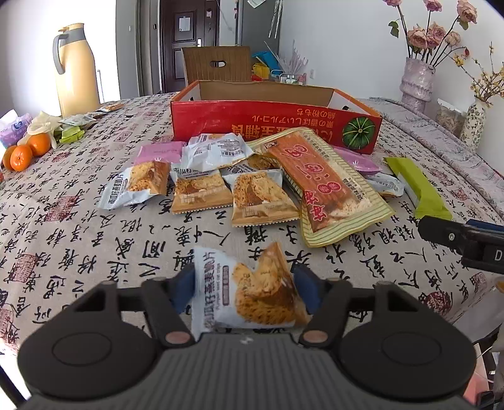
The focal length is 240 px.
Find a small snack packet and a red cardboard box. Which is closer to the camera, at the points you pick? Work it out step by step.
Small snack packet: pixel (198, 191), depth ≈ 21.8 cm
Red cardboard box: pixel (254, 110), depth ≈ 30.1 cm
Depths: 21.8 < 30.1
Answer: small snack packet
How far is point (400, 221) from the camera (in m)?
0.217
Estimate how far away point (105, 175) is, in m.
0.268
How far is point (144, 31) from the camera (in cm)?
272.2
